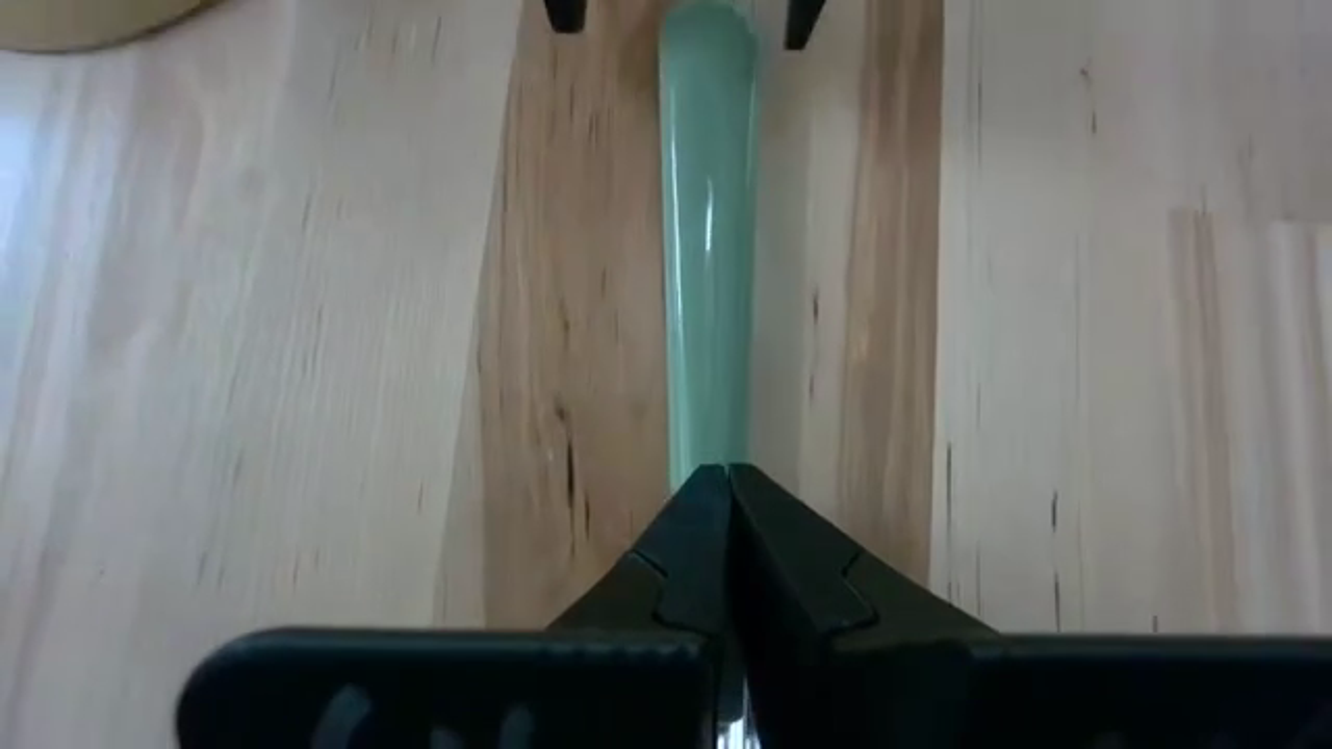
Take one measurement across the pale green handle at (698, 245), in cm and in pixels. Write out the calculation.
True size ≈ 1.6 cm
Opposite edges: (664, 245), (752, 245)
Size in the image = 752 - 664 = 88 px
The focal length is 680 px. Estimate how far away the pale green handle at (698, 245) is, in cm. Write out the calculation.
Depth = focal length × true size / size in the image = 680 × 1.6 / 88 = 12.4 cm
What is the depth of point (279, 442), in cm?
11.7
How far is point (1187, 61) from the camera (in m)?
0.137
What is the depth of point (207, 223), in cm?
12.3
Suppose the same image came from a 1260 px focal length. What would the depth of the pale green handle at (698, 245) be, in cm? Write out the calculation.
Depth = focal length × true size / size in the image = 1260 × 1.6 / 88 = 22.9 cm
